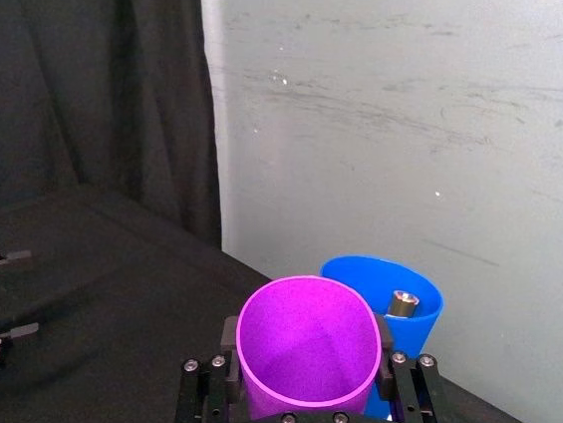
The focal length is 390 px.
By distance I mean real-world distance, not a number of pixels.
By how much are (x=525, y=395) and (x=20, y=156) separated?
970mm

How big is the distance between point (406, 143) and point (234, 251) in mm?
607

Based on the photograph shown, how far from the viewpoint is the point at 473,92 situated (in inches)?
21.29

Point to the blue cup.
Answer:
(401, 303)

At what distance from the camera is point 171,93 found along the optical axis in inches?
32.29

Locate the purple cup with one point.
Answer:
(306, 340)

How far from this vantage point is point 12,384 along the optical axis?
37.0 cm

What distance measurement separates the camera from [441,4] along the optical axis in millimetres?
527

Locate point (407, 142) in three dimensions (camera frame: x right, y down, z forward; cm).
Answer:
(20.3, -11.2, 63.4)

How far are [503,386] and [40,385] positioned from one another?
27.58 inches

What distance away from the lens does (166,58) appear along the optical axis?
2.573 feet

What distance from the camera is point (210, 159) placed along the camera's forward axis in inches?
35.65

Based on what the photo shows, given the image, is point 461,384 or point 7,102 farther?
point 461,384

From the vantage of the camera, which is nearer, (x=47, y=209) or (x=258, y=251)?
(x=47, y=209)

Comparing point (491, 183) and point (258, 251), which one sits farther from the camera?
point (258, 251)

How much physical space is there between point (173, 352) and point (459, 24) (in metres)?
0.54

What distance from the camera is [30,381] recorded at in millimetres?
372

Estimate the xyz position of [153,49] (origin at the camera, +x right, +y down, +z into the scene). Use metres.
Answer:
(-0.254, -0.323, 0.767)

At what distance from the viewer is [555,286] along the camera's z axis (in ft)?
1.85
